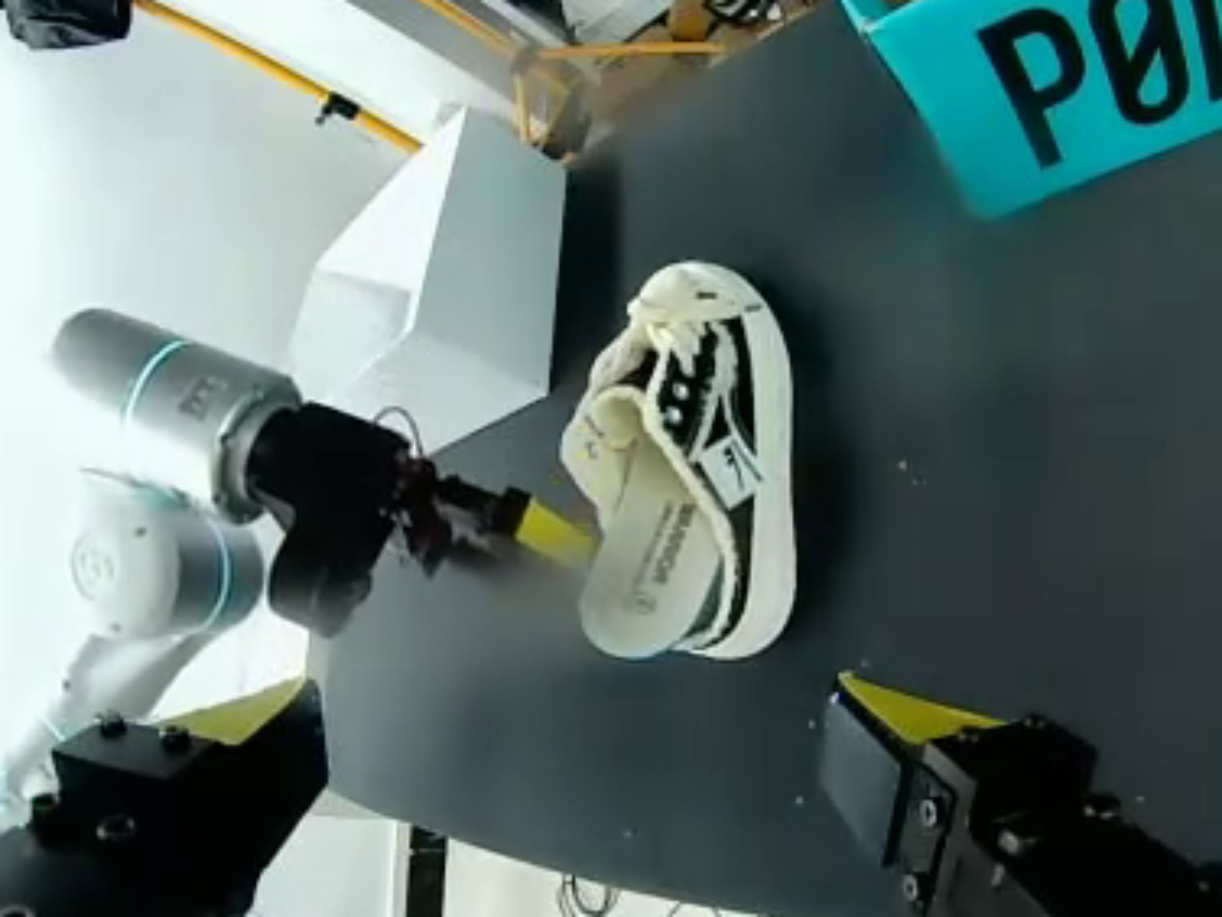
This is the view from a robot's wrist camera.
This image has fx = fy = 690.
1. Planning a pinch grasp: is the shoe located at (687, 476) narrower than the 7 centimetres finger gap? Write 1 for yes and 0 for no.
0
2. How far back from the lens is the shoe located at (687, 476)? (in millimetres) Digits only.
322
